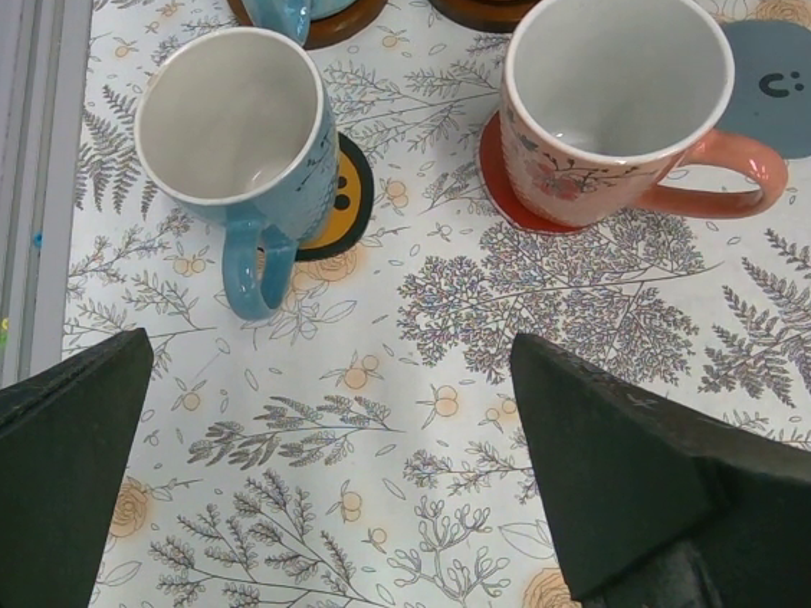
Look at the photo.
Lining my fingers up with the pink handle @ (729,151) takes a sideways move of 15 centimetres to the right.
Along where the gripper points, the separation between its tips and the red coaster @ (522,219) is 15 centimetres.
The forward offset of the white-and-blue mug @ (233,118) from the gripper's fingertips along the tool axis is 18 centimetres.
The pink handle @ (729,151) has a depth from the camera of 24 centimetres.
Relative to the jaws, the side-to-side position of the grey-blue coaster @ (788,111) is 24 centimetres to the right.
The forward offset of the pink-handled cup @ (619,65) from the gripper's fingertips along the tool axis is 17 centimetres.
